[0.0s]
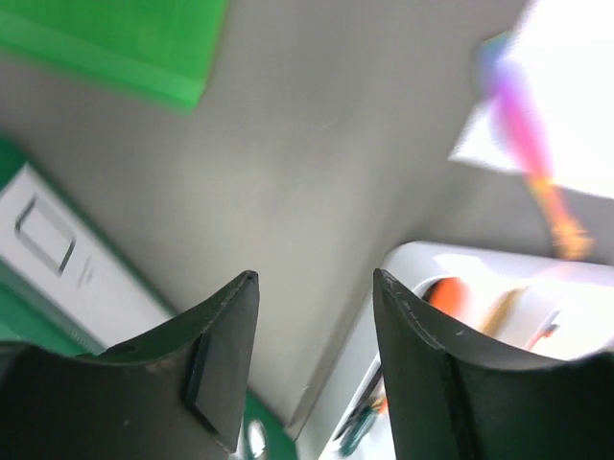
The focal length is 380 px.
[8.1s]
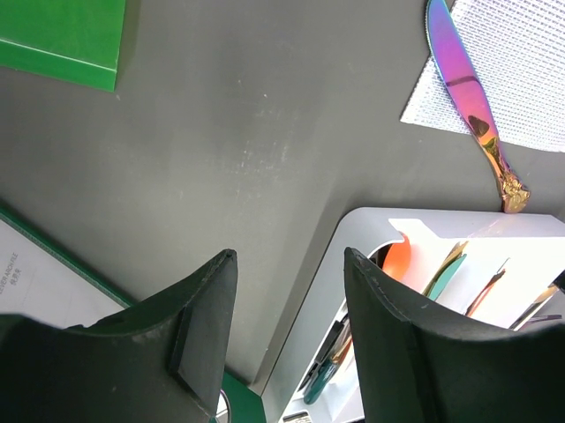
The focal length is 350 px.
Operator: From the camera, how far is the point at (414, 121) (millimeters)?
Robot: 208 millimeters.
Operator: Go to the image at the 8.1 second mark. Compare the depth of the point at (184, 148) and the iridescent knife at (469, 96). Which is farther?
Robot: The iridescent knife at (469, 96).
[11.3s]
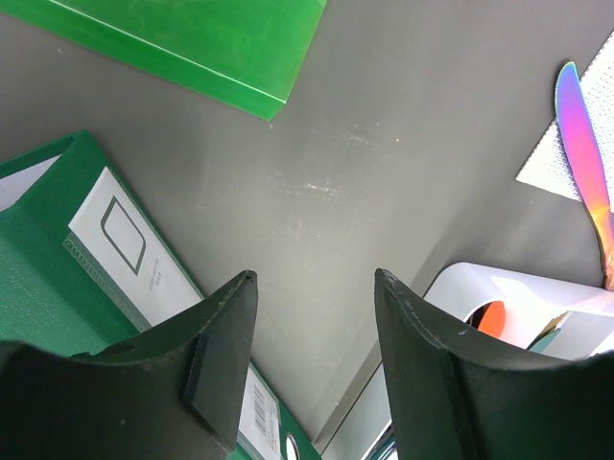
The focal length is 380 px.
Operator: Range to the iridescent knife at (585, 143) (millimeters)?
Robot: 219 millimeters.
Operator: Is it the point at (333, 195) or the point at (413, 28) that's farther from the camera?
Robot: The point at (333, 195).
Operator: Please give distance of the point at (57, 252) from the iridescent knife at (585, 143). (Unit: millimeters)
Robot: 266 millimeters.
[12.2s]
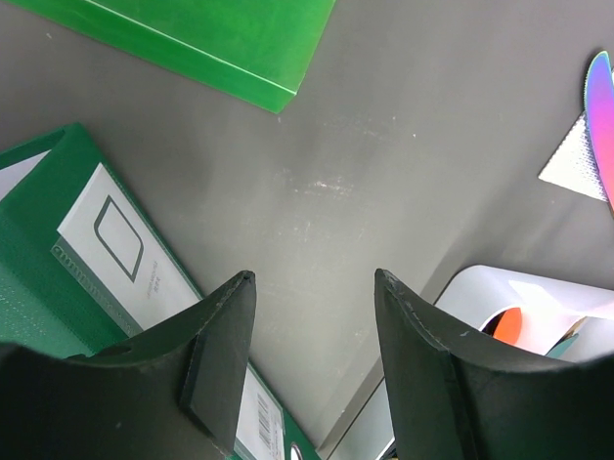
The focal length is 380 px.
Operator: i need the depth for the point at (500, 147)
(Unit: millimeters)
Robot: 195 millimeters.
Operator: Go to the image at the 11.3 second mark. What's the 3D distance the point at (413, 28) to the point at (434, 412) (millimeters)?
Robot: 155 millimeters.
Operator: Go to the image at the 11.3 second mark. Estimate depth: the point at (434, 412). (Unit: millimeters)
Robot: 73 millimeters.
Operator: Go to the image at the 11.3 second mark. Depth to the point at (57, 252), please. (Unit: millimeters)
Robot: 103 millimeters.
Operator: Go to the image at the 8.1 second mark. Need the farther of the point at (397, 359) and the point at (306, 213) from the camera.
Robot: The point at (306, 213).
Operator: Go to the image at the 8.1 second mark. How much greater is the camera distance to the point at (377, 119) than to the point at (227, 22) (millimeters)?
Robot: 56 millimeters.
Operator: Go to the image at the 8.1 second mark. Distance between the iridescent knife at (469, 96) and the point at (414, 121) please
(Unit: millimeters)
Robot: 38 millimeters.
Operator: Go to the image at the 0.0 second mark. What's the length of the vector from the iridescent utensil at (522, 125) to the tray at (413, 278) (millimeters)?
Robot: 115 millimeters.
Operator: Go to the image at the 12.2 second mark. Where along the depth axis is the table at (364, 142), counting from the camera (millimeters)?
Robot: 177 millimeters.
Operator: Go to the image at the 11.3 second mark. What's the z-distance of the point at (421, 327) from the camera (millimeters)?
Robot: 89 millimeters.
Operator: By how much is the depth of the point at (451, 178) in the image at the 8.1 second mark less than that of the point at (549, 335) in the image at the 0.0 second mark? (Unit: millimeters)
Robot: 123 millimeters.
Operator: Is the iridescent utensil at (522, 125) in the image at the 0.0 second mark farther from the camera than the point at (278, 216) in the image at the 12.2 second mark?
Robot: Yes.
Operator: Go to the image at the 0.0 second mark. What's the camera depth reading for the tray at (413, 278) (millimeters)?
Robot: 233 millimeters.
